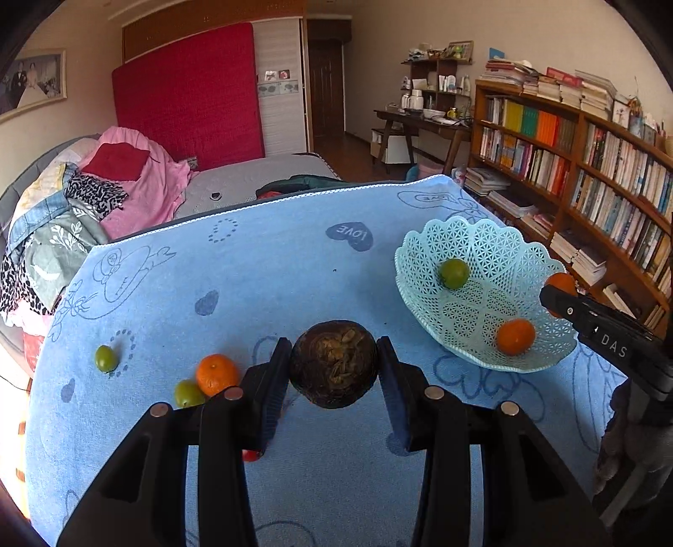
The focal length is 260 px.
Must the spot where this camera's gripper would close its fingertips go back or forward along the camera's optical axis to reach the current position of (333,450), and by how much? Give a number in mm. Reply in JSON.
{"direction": "forward", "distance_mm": 38}

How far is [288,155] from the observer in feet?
6.597

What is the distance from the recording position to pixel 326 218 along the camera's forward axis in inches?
16.17

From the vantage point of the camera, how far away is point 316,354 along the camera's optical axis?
0.341 feet

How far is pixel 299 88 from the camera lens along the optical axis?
259.1 cm

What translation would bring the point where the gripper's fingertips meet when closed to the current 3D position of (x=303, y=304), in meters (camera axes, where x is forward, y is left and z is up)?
(0.147, 0.032, 0.006)

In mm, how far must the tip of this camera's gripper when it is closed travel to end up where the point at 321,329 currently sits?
22

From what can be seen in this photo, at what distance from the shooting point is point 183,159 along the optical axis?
2.374 meters

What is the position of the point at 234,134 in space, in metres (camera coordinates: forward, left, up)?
(2.415, 1.111, 1.591)

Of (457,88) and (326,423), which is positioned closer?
(326,423)

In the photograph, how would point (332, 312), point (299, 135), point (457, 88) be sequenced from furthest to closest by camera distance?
point (299, 135) → point (457, 88) → point (332, 312)

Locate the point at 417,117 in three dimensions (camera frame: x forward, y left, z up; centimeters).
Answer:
(166.7, -65.2, 125.4)

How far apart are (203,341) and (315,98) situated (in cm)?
545.7

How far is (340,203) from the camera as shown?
1.470 ft

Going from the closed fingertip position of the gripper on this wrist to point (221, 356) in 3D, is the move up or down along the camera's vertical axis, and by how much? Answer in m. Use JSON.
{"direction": "down", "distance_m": 0.033}

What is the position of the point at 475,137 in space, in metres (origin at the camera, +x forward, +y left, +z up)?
(1.387, -0.963, 0.958)

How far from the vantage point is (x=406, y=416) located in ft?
0.225

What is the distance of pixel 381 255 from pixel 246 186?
1.405m

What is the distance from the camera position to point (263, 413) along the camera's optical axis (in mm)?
70

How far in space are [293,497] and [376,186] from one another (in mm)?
516

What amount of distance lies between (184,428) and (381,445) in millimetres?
160

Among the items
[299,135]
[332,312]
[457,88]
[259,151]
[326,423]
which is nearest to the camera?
[326,423]

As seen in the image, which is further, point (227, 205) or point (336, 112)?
point (336, 112)

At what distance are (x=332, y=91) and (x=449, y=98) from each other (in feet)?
11.828

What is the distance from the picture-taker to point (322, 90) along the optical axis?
166.68 inches

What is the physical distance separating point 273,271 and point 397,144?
2.732 metres

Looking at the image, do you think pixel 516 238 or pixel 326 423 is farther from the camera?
pixel 516 238
